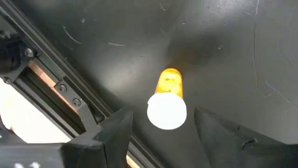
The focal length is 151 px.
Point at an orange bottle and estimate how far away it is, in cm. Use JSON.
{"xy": [168, 98], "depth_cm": 10.7}
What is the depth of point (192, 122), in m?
0.186
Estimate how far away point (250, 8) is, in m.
0.122
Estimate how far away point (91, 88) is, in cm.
18.0
